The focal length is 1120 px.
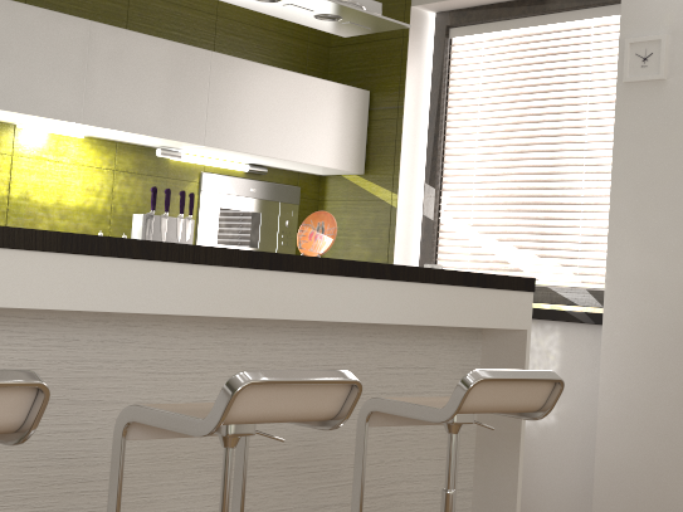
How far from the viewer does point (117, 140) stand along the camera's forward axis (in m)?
4.98

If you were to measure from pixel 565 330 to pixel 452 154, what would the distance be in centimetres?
119

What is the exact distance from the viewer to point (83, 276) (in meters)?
2.82

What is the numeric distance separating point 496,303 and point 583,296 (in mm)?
1049

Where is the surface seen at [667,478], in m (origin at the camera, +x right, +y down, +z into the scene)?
(1.25, 0.85, 4.39)

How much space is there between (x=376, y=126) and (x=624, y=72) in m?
1.48

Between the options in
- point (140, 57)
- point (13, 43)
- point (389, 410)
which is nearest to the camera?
point (389, 410)

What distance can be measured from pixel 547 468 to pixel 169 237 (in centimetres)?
196

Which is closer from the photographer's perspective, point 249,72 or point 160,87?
point 160,87

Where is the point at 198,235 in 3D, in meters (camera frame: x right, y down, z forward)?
(-0.69, -0.10, 5.36)

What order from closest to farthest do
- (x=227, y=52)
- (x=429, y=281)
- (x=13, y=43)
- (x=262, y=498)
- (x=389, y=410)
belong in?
(x=389, y=410) → (x=262, y=498) → (x=429, y=281) → (x=13, y=43) → (x=227, y=52)

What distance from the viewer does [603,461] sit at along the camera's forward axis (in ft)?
15.0

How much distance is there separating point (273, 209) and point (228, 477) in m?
3.17

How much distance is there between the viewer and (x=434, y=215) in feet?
18.4

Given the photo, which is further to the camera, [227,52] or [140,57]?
[227,52]

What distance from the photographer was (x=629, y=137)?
459cm

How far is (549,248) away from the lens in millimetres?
5179

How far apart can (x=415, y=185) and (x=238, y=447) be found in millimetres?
2968

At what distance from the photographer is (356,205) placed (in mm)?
5771

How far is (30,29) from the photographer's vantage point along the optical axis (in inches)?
170

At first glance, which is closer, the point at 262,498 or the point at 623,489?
the point at 262,498

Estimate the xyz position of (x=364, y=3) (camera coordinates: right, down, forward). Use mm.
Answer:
(80, -898, 3941)

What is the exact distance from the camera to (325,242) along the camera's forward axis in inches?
161
